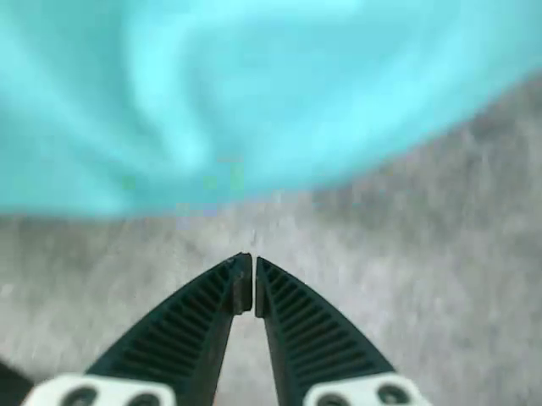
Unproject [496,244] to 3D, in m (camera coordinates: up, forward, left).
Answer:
(-0.017, 0.162, -0.092)

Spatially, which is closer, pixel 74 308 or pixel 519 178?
pixel 519 178

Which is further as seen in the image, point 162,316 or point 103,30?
point 103,30

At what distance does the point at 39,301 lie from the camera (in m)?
0.183

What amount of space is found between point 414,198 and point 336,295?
0.189ft

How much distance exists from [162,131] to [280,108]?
0.149 feet

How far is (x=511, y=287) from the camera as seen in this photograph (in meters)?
0.171

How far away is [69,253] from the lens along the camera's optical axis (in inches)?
6.70

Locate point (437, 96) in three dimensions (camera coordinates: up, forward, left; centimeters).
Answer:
(3.8, 13.5, -5.6)

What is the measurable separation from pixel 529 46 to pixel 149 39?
0.417ft

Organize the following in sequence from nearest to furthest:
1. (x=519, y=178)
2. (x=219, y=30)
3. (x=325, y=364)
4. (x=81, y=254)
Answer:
(x=325, y=364), (x=219, y=30), (x=519, y=178), (x=81, y=254)

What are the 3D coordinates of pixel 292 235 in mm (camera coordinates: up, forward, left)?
(-14, 163, -6)

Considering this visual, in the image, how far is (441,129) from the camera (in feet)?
0.460

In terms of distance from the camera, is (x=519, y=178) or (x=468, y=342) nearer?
(x=519, y=178)

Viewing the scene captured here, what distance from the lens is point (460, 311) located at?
179mm

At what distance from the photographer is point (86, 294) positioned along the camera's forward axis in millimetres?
181

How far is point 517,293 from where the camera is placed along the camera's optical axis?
17.3 centimetres

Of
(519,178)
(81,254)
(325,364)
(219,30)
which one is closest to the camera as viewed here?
(325,364)

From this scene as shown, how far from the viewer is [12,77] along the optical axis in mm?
136

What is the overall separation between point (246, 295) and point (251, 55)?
0.081m

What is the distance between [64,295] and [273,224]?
0.107 m

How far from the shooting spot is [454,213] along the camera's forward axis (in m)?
0.156

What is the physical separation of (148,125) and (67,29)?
40 mm
